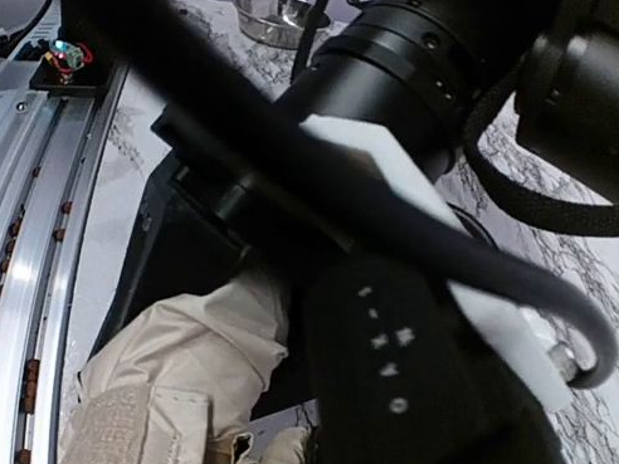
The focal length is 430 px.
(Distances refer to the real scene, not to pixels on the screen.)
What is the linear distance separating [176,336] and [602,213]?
112 mm

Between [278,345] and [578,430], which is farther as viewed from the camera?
[578,430]

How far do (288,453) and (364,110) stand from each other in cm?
8.5

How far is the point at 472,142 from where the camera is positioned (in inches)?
4.80

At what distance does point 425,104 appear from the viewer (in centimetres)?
11.4

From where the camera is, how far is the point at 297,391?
12.7 cm

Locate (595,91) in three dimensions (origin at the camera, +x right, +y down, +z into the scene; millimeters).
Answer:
(80, -39, 99)

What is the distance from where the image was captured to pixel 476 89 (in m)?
0.120

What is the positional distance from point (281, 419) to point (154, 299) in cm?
11.4

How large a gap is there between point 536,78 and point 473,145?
0.029m

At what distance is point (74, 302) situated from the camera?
19.7cm

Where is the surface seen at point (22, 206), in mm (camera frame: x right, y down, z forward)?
(-176, -16, 226)

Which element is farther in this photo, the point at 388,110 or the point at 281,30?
the point at 281,30

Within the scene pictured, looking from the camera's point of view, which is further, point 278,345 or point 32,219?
point 32,219

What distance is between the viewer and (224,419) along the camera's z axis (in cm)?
8.8

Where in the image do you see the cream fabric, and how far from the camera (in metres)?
(176, 390), 0.087 metres

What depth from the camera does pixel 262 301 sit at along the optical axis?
0.338ft

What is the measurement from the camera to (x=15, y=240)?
0.212m
